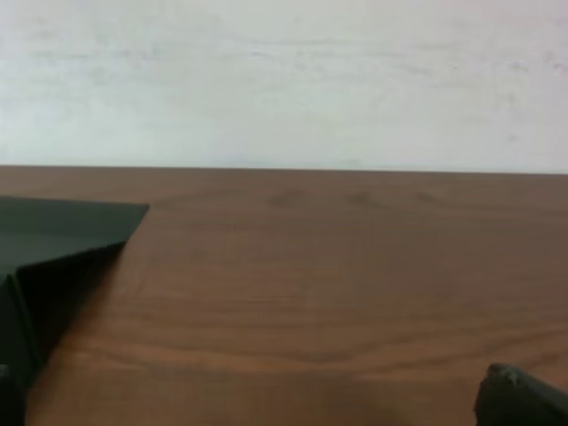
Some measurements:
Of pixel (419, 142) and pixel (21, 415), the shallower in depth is pixel (21, 415).
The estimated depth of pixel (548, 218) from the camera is 52 centimeters.
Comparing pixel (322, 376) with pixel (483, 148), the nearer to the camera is pixel (322, 376).
